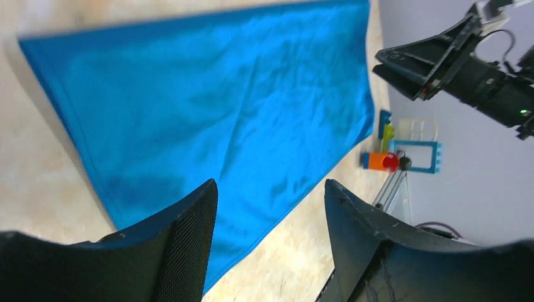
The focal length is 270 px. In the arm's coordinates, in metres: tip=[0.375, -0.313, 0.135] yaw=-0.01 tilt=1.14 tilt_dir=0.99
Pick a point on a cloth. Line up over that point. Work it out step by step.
Cloth: at (223, 97)
Spot straight below the gripper: (166, 174)
Error right in the image ≈ 0.057 m
Error up in the image ≈ 0.072 m
Image right, in the arm's axes = (cos(yaw), sin(yaw)) = (cos(-0.01), sin(-0.01)) = (1.000, -0.010)
Image up, in the arm's axes = (-sin(yaw), cos(yaw)) = (0.010, 1.000)
Move = error right × image right + error up × image up = 0.057 × (1.000, -0.010) + 0.072 × (0.010, 1.000) = (0.058, 0.071) m
New position = tip + move = (0.375, -0.313) + (0.058, 0.071) = (0.433, -0.242) m
Length of the move = √(0.058² + 0.071²) = 0.092 m
Already lined up (within 0.02 m)? 0.092 ≥ 0.02, so no
